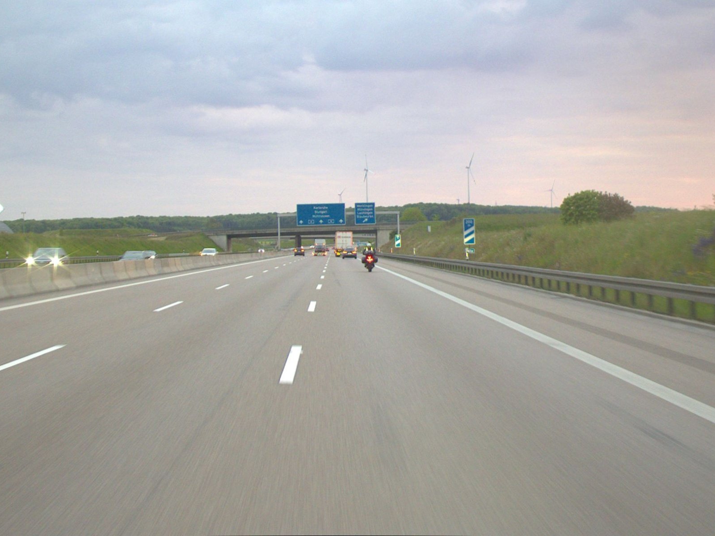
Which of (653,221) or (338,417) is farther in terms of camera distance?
(653,221)

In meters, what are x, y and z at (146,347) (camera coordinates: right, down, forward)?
(-2.96, 1.10, 21.37)

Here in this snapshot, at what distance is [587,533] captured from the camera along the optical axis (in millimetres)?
7936

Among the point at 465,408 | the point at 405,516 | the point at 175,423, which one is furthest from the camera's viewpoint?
the point at 465,408

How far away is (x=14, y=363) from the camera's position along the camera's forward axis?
1845 centimetres

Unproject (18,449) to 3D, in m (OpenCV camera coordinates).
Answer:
(-2.42, 1.29, 10.90)

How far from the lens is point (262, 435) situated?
11817mm

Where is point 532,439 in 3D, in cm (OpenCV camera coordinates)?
(133, 130, 1171)

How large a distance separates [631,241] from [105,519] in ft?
158

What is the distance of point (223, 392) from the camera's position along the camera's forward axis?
49.6ft

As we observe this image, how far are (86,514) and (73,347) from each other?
12876 mm

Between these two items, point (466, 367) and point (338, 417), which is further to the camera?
point (466, 367)

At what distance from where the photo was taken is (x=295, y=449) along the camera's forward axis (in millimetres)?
11064

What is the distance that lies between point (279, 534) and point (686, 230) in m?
43.0

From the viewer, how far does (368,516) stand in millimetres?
8369

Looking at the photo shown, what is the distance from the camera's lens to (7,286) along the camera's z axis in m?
39.9

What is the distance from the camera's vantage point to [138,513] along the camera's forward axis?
8.36m

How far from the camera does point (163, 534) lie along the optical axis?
7835 mm

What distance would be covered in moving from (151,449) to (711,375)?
27.2 ft

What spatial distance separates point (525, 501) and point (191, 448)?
3068 mm

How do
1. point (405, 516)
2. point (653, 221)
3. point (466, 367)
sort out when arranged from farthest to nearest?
point (653, 221)
point (466, 367)
point (405, 516)

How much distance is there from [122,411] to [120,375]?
3.61 meters

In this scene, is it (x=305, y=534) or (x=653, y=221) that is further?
(x=653, y=221)
